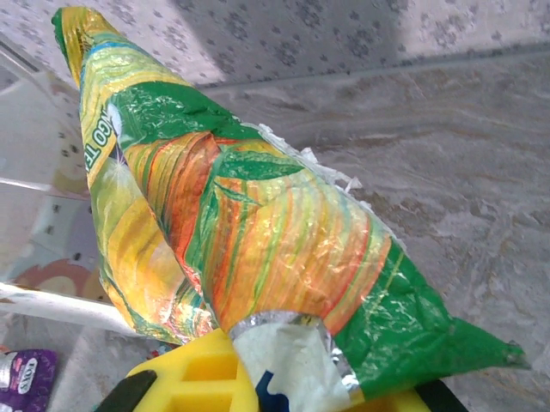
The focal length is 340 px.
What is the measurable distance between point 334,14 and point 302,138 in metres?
0.17

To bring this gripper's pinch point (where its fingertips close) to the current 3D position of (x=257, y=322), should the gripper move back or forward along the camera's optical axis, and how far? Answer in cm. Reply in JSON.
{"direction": "back", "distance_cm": 3.2}

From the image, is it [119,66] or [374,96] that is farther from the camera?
[374,96]

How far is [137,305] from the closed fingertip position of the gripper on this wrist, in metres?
0.05

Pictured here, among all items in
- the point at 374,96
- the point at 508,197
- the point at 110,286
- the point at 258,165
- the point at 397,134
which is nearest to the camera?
the point at 258,165

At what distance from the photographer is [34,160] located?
235mm

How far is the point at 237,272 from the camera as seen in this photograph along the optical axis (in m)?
0.07

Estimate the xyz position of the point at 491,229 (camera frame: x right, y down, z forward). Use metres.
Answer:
(0.232, 0.025, 0.359)

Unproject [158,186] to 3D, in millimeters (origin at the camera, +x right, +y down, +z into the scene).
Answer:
(-28, -5, 80)

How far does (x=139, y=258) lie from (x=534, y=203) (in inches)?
15.90

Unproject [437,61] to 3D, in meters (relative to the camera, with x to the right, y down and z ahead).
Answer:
(0.229, -0.205, 0.470)

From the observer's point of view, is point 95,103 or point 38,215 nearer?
point 95,103

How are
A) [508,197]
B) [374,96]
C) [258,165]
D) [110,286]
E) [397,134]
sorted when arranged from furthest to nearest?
[374,96], [397,134], [508,197], [110,286], [258,165]

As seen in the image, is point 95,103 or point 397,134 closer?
point 95,103

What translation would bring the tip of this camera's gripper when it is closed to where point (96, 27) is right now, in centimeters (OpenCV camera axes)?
(-5.7, -9.2, 1.1)

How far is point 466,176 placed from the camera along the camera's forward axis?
39.1cm

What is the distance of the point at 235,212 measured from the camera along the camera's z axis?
0.224 feet

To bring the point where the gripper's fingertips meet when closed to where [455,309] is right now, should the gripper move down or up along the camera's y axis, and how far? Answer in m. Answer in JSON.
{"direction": "down", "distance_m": 0.070}

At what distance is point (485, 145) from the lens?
0.40 m

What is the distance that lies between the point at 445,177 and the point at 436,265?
0.358 ft

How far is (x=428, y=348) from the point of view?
5.4 centimetres

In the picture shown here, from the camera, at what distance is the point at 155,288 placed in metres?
0.10

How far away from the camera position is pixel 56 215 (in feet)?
0.74

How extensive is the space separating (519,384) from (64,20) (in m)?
0.41

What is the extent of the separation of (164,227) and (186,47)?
0.57 metres

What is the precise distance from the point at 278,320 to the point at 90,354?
0.54 m

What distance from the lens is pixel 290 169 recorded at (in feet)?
0.25
